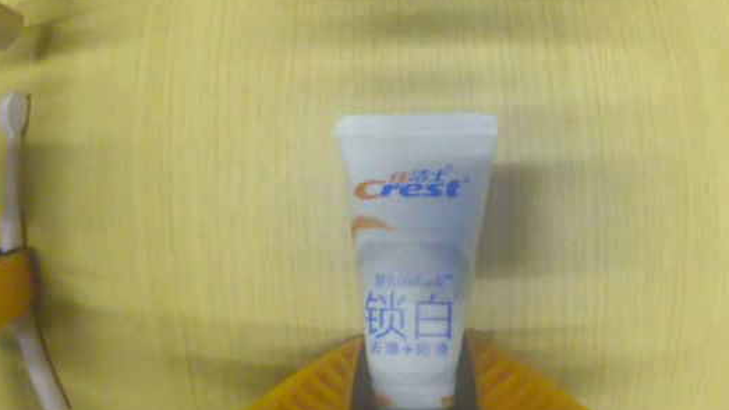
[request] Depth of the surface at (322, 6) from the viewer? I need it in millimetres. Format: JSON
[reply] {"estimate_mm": 141}
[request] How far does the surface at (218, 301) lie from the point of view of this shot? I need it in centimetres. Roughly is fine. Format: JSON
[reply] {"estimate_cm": 15}
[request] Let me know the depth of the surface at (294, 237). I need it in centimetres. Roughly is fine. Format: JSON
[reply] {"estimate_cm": 14}
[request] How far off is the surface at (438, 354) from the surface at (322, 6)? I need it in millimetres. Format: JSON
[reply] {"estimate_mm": 133}
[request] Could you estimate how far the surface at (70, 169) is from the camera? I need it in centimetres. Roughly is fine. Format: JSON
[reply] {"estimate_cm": 16}
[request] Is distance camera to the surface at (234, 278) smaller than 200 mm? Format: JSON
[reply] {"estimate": true}
